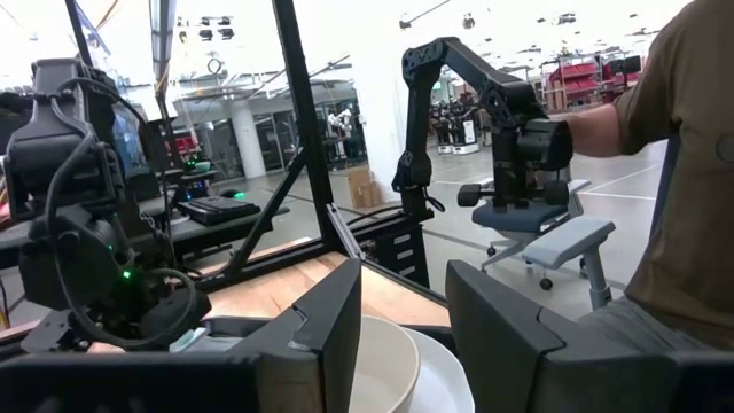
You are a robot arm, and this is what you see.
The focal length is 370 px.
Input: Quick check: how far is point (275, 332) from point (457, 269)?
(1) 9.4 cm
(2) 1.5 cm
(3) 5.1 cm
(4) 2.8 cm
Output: 3
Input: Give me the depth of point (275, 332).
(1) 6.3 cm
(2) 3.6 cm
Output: 1
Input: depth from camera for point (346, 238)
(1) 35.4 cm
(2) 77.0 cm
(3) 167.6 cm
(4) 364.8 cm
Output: 2
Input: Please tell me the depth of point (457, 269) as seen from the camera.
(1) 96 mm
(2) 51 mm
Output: 1
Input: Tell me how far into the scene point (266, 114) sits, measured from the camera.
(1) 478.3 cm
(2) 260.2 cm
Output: 1
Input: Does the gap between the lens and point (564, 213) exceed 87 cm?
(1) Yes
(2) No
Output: 1
